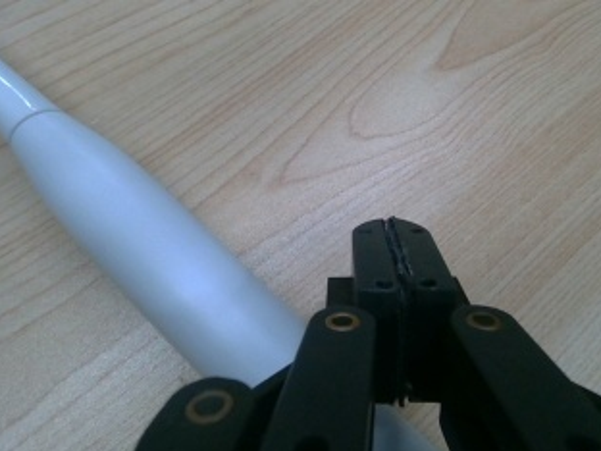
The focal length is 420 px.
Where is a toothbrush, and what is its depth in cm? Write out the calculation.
Location: (164, 253)
Opposite edges: (68, 231), (133, 163)
Size in pixels = sqrt((133 - 68)**2 + (231 - 163)**2) = 94 px
Physical size ~ 2.4 cm
Distance = focal length * physical size / size in pixels = 420 * 2.4 / 94 = 10.7 cm
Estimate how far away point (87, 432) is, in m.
0.099
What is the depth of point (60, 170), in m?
0.107
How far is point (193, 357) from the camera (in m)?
0.090
